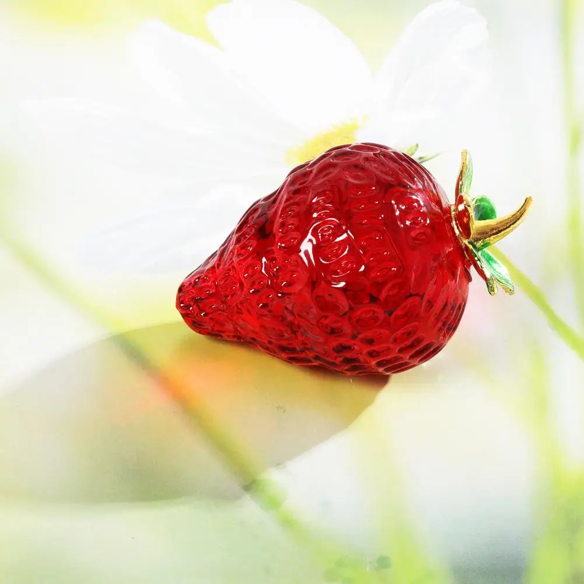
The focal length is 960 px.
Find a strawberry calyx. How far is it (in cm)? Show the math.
Position in the image: (483, 228)
Endpoints: (462, 151), (507, 293)
Apparent size = √((507 - 462)² + (293 - 151)²) = 149 px
Real size ≈ 2.6 cm
Distance from the camera = focal length × real size / apparent size = 960 × 2.6 / 149 = 16.8 cm
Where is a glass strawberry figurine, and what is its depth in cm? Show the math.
Position in the image: (352, 262)
Endpoints: (179, 310), (524, 216)
Apparent size = √((524 - 179)² + (310 - 216)²) = 358 px
Real size ≈ 6.2 cm
Distance from the camera = focal length × real size / apparent size = 960 × 6.2 / 358 = 16.6 cm
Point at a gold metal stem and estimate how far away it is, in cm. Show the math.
Position in the image: (498, 226)
Endpoints: (469, 241), (531, 203)
Apparent size = √((531 - 469)² + (241 - 203)²) = 73 px
Real size ≈ 1.2 cm
Distance from the camera = focal length × real size / apparent size = 960 × 1.2 / 73 = 15.8 cm
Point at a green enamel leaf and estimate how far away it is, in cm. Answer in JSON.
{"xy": [486, 272], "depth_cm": 16.6}
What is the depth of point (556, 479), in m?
0.170
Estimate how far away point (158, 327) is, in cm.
18.6
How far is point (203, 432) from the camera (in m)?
0.170
